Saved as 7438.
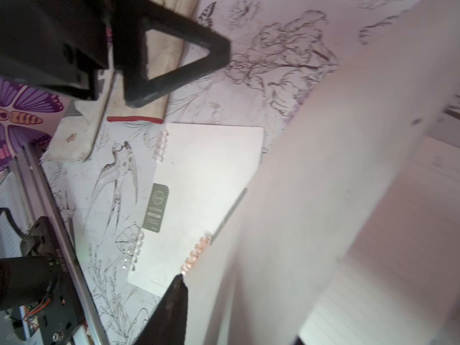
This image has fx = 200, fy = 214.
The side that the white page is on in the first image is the right.
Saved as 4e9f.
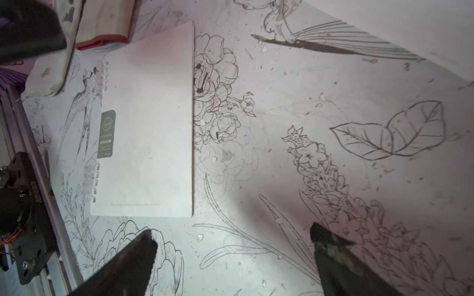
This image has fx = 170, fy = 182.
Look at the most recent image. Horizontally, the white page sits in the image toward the left.
